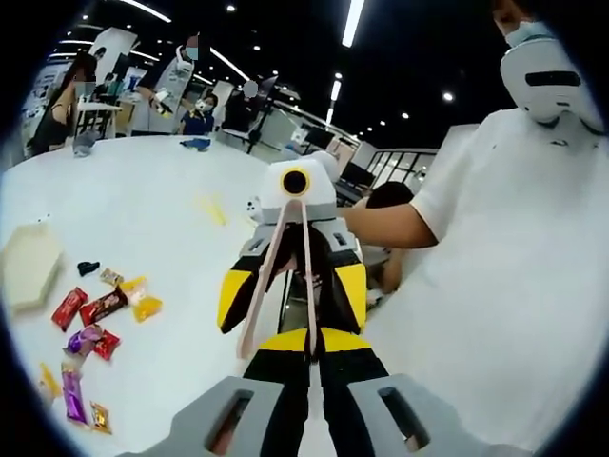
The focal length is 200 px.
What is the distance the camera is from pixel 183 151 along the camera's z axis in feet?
2.948

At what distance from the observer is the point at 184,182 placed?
0.608 metres

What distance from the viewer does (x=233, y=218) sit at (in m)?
0.579

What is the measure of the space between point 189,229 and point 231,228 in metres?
0.127

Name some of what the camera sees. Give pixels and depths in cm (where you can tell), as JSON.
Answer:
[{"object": "cream hexagonal container", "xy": [29, 268]}, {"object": "white table", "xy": [152, 209], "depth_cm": 40.3}, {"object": "white shirt", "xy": [504, 286]}]

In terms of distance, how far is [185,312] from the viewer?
0.844 feet

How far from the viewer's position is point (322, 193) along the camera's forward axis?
19.1 centimetres

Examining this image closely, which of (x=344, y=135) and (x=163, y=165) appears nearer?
(x=163, y=165)

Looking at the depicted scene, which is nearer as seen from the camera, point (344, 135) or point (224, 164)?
point (224, 164)

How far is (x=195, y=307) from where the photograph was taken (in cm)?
27.7

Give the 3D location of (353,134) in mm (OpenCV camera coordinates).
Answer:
(1252, -2854, 5220)

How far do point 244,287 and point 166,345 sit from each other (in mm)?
207

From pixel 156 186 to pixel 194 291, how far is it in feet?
1.407

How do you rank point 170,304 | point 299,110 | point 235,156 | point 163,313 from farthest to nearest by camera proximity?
1. point 299,110
2. point 235,156
3. point 170,304
4. point 163,313

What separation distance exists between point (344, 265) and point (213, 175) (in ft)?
2.810

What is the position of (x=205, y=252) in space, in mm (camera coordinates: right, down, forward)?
(-228, 41, 397)

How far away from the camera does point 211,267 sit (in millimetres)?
374

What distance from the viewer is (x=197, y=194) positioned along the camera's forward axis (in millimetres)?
589
